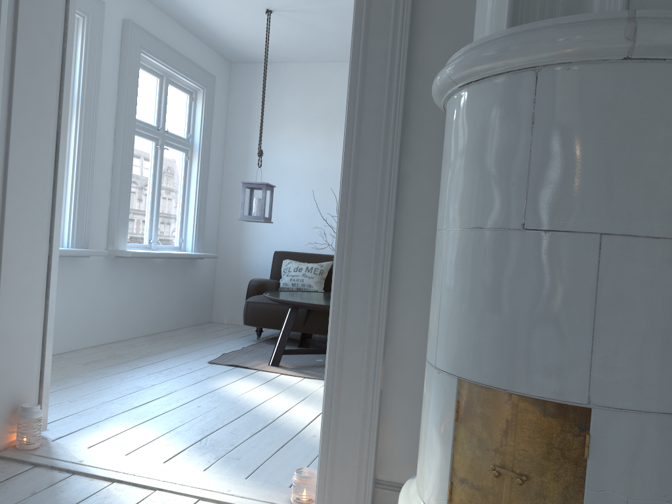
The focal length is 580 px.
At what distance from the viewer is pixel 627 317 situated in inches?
41.1

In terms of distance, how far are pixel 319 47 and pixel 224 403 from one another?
12.3ft

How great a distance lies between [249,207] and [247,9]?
1.64 m

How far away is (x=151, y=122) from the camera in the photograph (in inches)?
201

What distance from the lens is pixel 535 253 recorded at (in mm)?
1109

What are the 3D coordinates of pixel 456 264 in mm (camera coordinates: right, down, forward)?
(262, 5, 1266)

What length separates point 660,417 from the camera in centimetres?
104

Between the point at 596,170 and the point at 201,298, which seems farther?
the point at 201,298

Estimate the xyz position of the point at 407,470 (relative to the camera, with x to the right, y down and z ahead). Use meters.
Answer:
(0.22, 0.64, 1.78)

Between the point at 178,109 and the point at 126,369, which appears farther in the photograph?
the point at 178,109

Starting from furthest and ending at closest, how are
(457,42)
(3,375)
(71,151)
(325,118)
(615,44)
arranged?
(325,118) > (71,151) > (3,375) > (457,42) > (615,44)

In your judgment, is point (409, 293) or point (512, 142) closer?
point (512, 142)

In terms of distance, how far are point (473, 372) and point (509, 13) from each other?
762 mm

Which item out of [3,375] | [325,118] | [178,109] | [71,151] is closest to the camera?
[3,375]

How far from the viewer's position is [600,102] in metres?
1.06

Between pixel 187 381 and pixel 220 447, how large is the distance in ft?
3.90

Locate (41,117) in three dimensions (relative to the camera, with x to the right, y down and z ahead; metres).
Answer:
(-1.17, -0.58, 2.30)

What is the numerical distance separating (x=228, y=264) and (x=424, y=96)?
477cm

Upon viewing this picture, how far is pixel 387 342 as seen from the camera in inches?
70.9

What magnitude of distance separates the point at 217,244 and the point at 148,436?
3.91 m

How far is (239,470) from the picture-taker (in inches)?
88.9

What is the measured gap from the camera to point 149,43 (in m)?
4.75

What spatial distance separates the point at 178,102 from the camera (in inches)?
216
